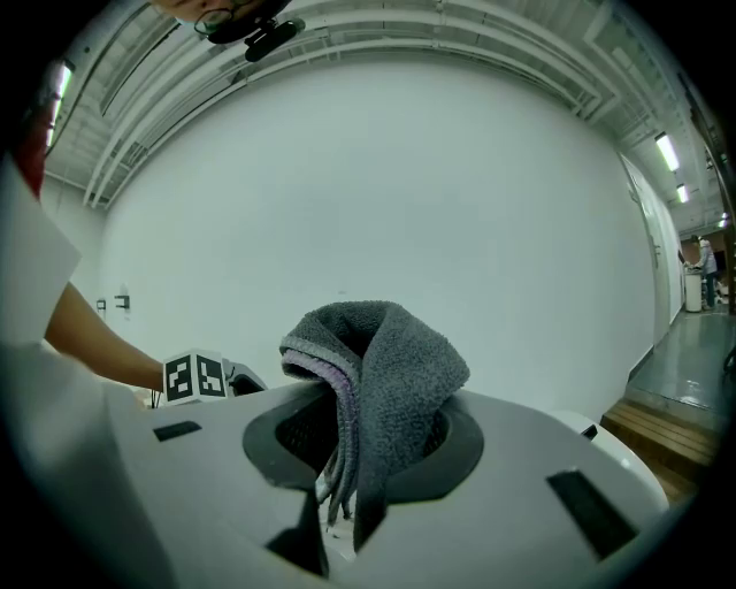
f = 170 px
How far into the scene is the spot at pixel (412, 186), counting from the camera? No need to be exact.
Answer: 0.51 m
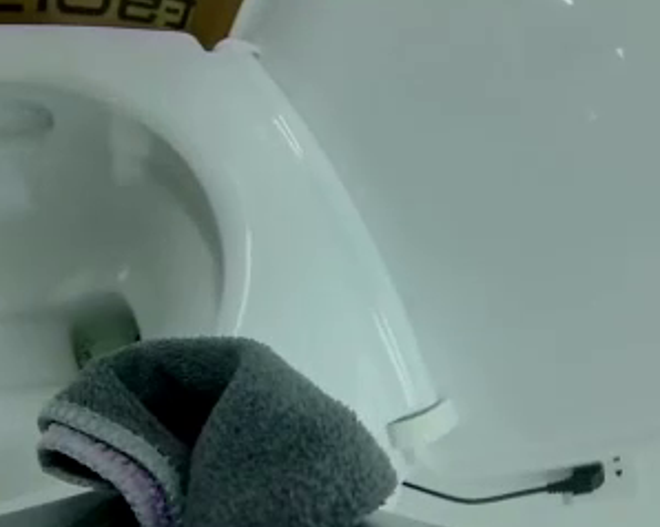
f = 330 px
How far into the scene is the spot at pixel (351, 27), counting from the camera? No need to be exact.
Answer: 0.20 m
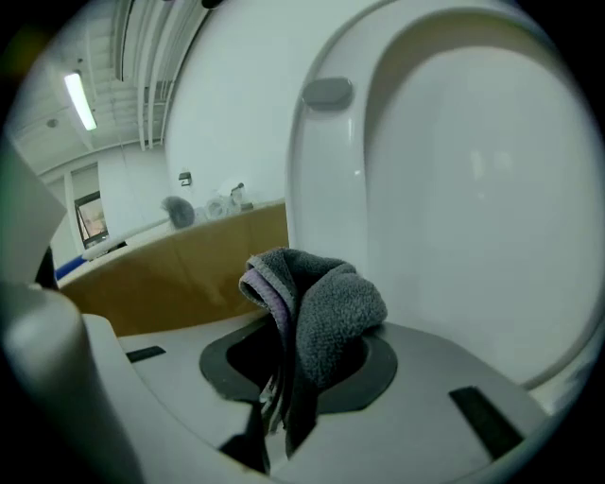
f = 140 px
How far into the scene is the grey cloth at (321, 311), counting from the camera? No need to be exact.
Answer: 0.07 m
